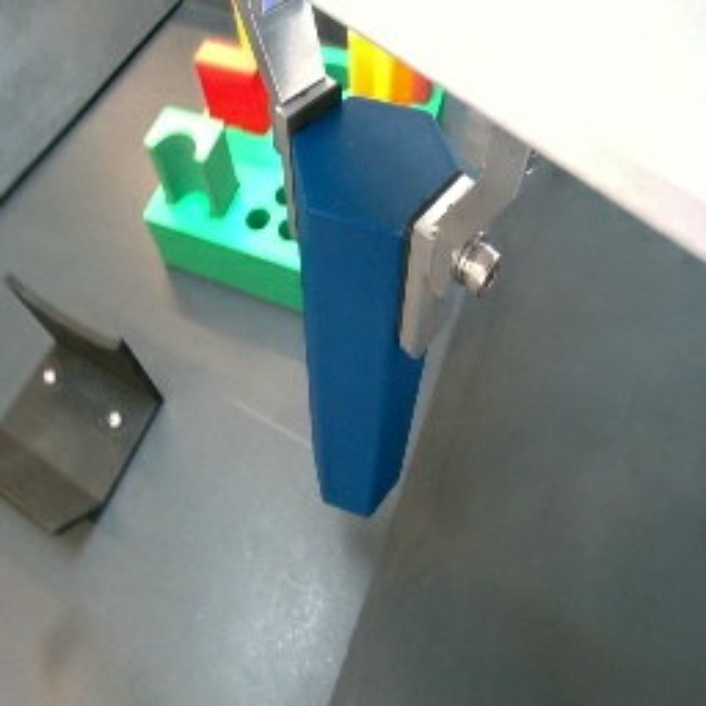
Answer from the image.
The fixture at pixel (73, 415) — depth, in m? 0.362 meters
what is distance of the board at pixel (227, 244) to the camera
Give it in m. 0.370 meters
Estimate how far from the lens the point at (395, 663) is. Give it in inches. 9.7 inches
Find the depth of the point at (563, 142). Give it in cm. 6.5 centimeters
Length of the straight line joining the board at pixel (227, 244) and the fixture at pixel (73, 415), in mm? 170 millimeters
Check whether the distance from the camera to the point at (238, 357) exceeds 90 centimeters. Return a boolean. false
